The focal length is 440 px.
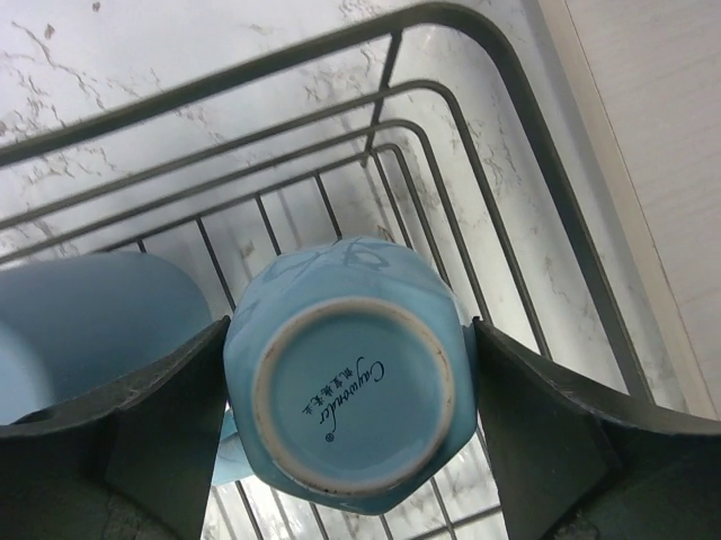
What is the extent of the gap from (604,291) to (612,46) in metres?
0.112

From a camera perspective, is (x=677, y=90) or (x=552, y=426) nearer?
(x=552, y=426)

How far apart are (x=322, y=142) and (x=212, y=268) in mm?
89

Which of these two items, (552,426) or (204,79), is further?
(204,79)

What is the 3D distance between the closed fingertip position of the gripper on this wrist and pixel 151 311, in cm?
7.2

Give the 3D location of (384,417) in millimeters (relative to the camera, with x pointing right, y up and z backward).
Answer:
(6, -35, -104)

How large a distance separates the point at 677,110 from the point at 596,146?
0.032 m

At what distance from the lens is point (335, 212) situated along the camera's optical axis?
235mm

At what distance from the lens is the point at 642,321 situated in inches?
9.68

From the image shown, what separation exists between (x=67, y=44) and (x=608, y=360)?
33.7cm

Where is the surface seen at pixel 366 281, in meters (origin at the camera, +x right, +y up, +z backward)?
(0.002, -0.003, -0.105)

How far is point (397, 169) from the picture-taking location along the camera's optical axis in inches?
9.30

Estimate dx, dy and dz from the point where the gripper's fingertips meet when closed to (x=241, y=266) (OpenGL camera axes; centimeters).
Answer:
(-6.0, 2.3, -8.4)

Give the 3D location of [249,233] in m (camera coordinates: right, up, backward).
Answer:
(-0.058, 0.020, -0.233)

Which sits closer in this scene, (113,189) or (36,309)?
(36,309)

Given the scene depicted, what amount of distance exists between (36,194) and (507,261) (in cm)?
25.2

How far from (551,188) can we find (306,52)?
0.261ft

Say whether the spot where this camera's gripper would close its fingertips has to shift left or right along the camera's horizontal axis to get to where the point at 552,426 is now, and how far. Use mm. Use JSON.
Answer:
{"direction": "right", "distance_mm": 41}

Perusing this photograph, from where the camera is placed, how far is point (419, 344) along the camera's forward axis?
0.339 ft

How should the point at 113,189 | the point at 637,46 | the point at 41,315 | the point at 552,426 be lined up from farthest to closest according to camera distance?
the point at 637,46 → the point at 113,189 → the point at 41,315 → the point at 552,426

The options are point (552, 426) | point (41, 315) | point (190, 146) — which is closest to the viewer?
point (552, 426)

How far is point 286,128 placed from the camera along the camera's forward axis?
15.8 centimetres

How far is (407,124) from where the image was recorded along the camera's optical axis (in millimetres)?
226

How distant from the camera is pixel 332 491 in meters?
0.102

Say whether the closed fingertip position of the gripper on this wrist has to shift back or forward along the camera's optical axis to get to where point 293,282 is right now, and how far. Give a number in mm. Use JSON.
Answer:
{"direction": "back", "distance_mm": 40}

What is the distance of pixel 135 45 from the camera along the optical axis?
0.227 m

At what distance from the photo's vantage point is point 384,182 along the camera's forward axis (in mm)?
235
